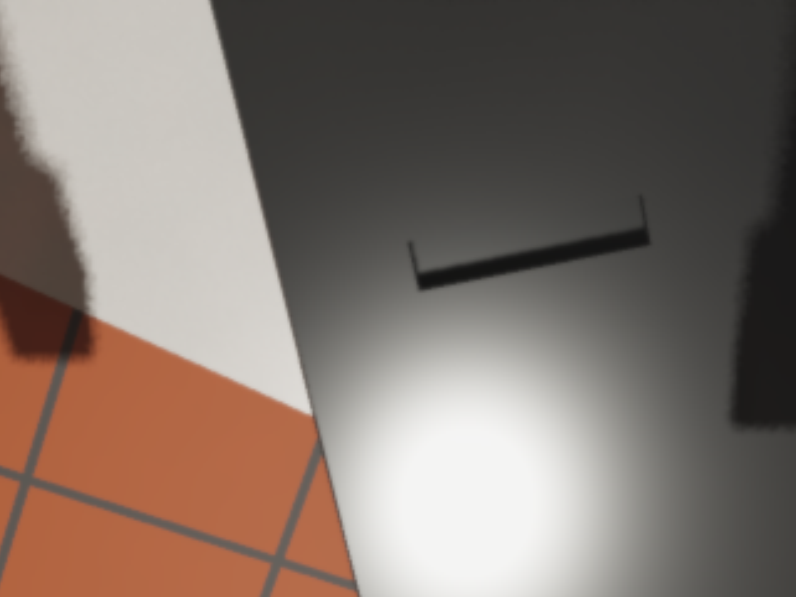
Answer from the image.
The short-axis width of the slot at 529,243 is 6 mm.
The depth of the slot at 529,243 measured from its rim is 3 mm.
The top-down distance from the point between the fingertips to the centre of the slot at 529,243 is 35 mm.
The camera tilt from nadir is 14°.
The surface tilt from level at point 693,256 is 0°.
